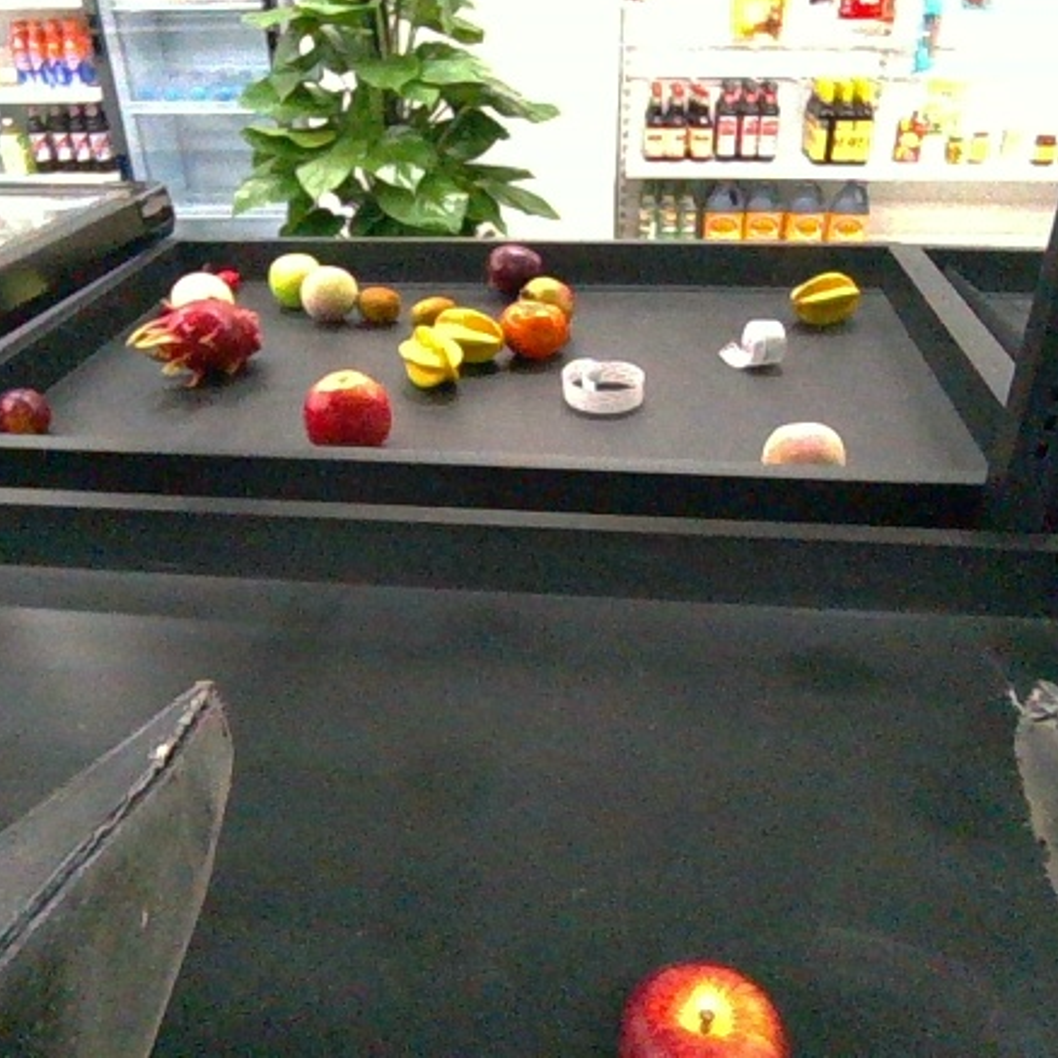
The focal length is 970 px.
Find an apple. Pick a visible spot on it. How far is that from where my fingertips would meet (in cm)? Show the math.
Where the fingertips would meet: pixel (599, 706), depth ≈ 10.0 cm
Apple: pixel (706, 1015), depth ≈ 44.3 cm
Forward = object depth - fingertip depth = 44.3 - 10.0 = 34.3 cm
Right of the fingertips ≈ 7.7 cm
Down from the fingertips ≈ 22.2 cm
Distance = sqrt(forward^2 + right^2 + down^2) = sqrt(34.3^2 + 7.7^2 + 22.2^2) = 41.6 cm
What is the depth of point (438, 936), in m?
0.551
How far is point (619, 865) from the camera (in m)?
0.589
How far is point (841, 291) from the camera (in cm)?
131.4
